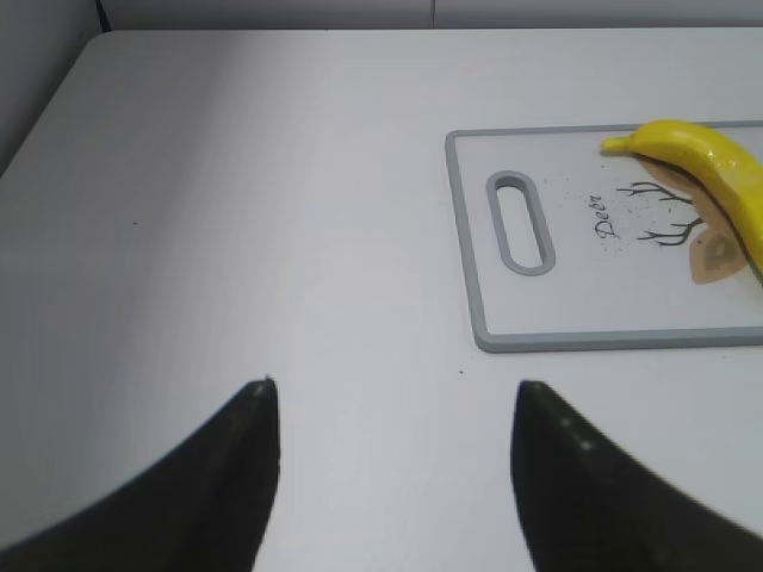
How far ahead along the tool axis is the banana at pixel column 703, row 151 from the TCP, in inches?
14.3 inches ahead.

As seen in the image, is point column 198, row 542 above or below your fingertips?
Point column 198, row 542 appears below the fingertips in the image.

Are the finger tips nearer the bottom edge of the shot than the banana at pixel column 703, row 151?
Yes.

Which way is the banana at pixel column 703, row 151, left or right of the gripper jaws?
right

